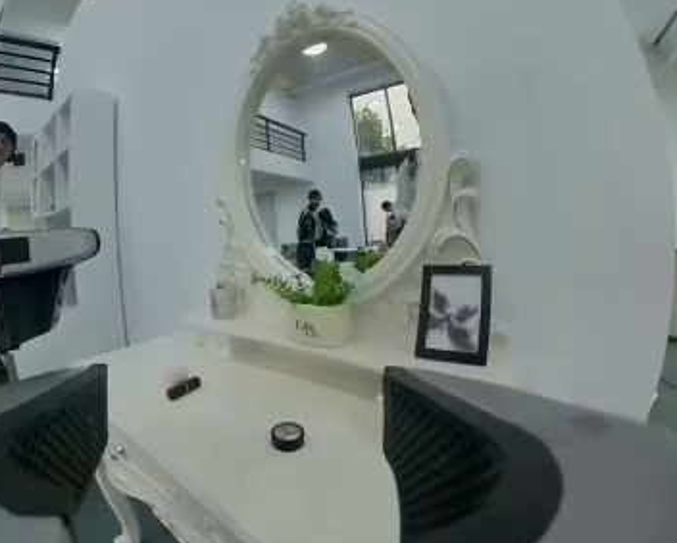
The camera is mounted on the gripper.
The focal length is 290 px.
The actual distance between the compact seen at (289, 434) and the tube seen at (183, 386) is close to 9.9 inches.
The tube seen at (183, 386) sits 20.1 inches from the camera.
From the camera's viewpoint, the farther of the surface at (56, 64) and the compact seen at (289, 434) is the surface at (56, 64).
